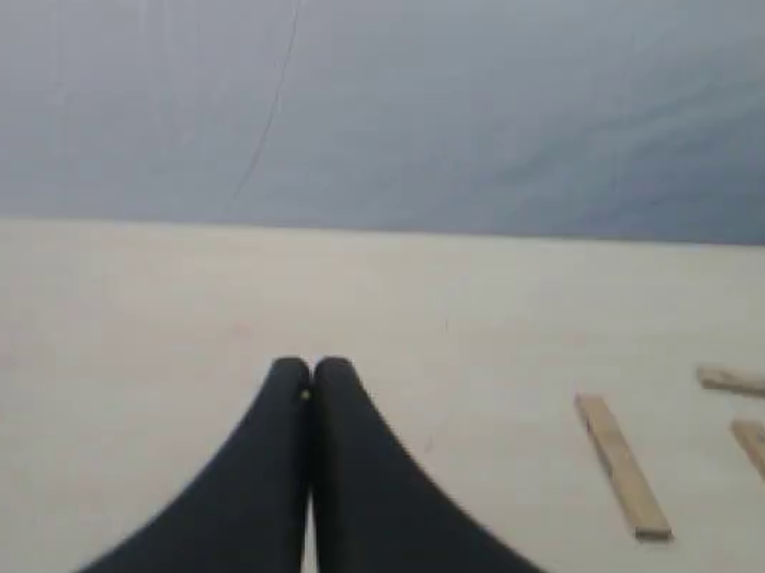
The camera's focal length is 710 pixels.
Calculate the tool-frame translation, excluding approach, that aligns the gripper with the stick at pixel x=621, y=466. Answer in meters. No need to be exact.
right: 0.19 m; down: 0.22 m
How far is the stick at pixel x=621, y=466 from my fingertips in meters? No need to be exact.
approximately 0.38 m
